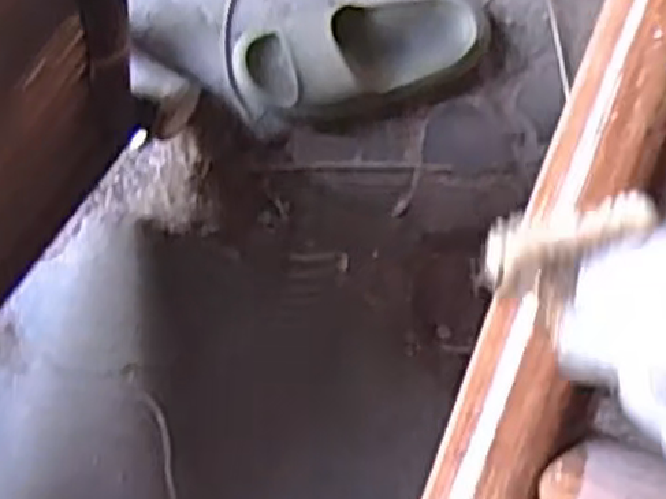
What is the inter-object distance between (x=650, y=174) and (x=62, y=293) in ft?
2.26

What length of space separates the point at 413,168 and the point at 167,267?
259 mm

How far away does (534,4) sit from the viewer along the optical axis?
0.98 m

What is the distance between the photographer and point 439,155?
100.5 centimetres

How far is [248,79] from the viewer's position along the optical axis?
0.99 metres

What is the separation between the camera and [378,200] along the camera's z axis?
100.8 centimetres

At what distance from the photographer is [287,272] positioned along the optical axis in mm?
1028

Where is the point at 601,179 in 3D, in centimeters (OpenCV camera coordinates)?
(12.6, -3.3, 47.8)

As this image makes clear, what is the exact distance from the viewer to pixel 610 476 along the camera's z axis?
0.47 meters

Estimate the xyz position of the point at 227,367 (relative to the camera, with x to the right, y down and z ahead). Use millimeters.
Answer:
(-98, 109, 1014)

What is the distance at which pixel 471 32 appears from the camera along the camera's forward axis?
966mm

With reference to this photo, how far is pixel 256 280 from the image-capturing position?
1.03 m

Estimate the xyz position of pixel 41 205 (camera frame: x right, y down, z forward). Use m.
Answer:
(-0.250, -0.040, 0.914)

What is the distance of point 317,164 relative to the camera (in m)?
1.02
